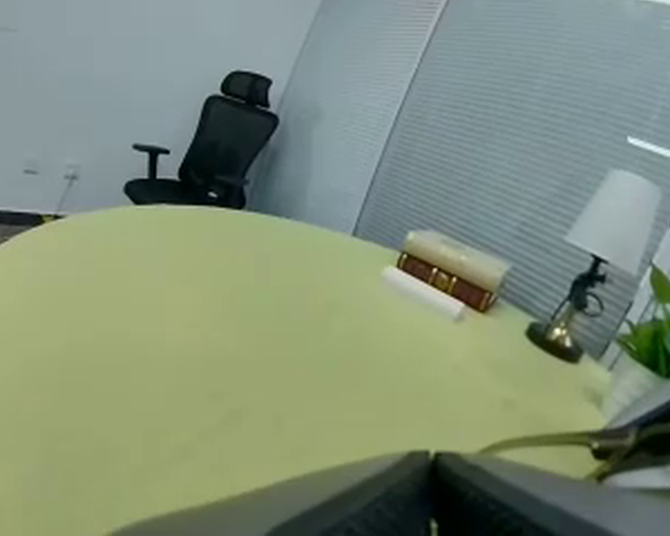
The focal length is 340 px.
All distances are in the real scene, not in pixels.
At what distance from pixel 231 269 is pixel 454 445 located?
35.8cm

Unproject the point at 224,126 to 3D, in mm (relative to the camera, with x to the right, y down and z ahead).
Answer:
(-666, -820, 1938)

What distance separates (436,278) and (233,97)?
1.84 meters

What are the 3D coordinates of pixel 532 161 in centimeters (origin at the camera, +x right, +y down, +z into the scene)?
(57.1, -32.8, 86.2)

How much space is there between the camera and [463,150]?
1.05 metres

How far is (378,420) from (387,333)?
6.68 inches

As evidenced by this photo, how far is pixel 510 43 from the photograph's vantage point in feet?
3.03

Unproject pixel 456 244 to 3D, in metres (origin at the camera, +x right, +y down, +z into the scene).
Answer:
(0.283, -0.058, 0.753)

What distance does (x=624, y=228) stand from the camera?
17.70 inches

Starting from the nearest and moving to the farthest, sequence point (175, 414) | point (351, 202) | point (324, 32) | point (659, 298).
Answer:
1. point (175, 414)
2. point (659, 298)
3. point (351, 202)
4. point (324, 32)

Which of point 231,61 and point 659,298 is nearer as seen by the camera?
point 659,298

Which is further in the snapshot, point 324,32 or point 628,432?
point 324,32

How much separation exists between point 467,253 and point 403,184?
634mm

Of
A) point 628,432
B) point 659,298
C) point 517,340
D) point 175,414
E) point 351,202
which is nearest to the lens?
point 628,432

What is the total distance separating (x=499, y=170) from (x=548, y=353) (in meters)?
0.64

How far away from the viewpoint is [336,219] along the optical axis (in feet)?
5.10

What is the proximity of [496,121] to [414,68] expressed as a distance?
19.43 inches

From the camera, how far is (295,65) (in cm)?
201.5

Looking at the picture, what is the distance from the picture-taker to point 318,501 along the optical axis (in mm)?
68

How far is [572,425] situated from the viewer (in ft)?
1.05

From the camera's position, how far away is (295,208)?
71.97 inches

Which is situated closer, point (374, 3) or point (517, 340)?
point (517, 340)

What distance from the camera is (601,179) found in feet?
2.31
